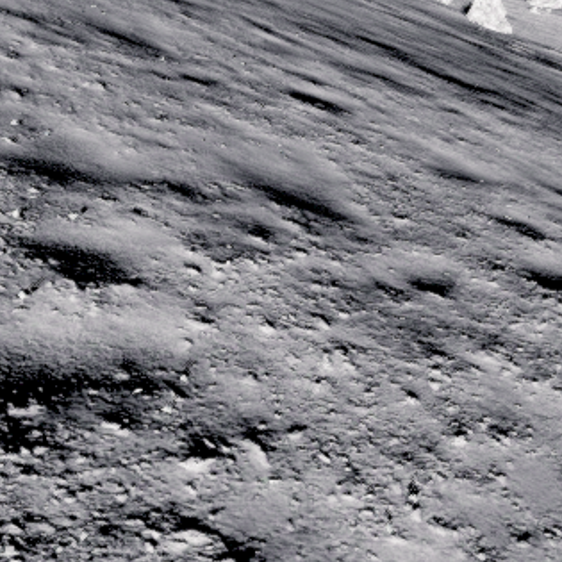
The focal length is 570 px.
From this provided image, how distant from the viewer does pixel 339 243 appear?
14.3 ft

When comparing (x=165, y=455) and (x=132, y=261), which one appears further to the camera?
(x=132, y=261)

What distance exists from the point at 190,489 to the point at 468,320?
92.0 inches

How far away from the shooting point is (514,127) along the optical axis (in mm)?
9351

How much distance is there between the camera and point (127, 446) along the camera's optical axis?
7.89 feet

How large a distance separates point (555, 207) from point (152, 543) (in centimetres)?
594

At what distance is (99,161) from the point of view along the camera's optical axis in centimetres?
463

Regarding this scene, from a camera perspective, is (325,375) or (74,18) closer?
(325,375)

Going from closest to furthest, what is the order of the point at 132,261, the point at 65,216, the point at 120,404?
the point at 120,404, the point at 132,261, the point at 65,216

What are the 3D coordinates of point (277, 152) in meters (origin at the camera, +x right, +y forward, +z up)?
(0.02, 5.67, 1.17)

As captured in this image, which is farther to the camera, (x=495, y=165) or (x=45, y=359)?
(x=495, y=165)

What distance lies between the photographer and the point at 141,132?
5.29 metres

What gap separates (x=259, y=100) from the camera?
22.7 feet

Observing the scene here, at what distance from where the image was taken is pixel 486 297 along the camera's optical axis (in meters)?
4.16

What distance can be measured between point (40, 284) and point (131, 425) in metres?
1.10

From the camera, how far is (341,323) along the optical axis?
347cm

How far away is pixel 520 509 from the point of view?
244 cm

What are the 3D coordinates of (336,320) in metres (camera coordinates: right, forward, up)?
(0.35, 3.49, -0.25)

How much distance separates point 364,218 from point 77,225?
86.7 inches

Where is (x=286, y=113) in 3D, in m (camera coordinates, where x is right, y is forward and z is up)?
(0.12, 6.79, 1.83)

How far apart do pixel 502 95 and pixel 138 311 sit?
34.7ft

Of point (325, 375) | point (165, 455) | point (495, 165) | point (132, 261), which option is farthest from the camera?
point (495, 165)

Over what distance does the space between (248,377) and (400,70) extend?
30.2 ft
